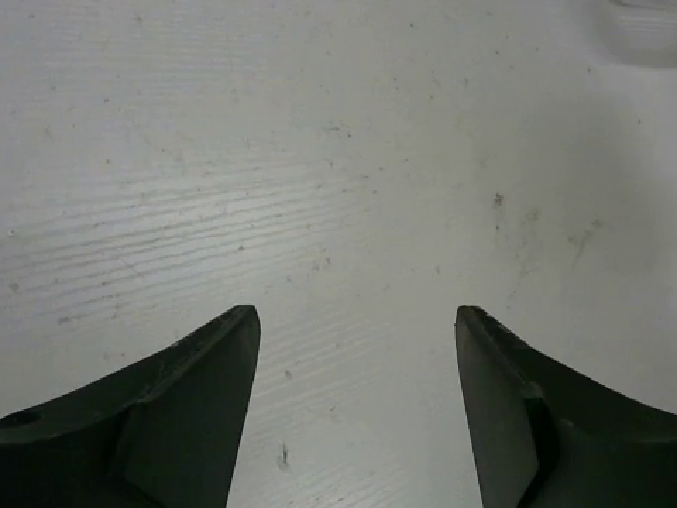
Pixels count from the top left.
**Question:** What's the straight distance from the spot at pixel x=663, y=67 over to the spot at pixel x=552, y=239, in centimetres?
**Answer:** 26.3

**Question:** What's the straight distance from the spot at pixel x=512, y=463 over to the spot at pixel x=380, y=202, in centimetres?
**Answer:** 21.2

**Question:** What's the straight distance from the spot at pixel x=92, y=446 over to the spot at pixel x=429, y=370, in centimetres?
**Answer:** 23.5

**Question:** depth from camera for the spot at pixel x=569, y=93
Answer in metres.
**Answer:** 0.403

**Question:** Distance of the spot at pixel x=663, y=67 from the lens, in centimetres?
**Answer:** 48.9

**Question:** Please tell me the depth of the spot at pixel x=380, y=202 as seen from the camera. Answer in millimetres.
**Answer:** 293

